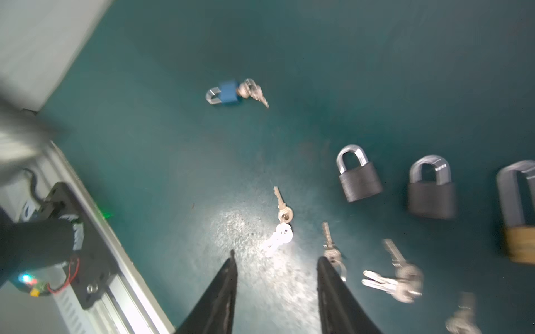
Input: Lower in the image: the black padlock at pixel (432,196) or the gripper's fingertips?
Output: The gripper's fingertips are lower in the image.
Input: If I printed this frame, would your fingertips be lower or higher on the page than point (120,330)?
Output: In the frame, the fingertips appear higher than point (120,330).
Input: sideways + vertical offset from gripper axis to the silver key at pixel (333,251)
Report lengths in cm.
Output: Shift 5.8 cm right and 7.5 cm down.
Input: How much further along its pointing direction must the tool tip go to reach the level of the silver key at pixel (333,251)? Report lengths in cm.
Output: Something like 7.0 cm.
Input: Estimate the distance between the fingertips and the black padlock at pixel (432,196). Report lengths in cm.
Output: It's 15.7 cm.
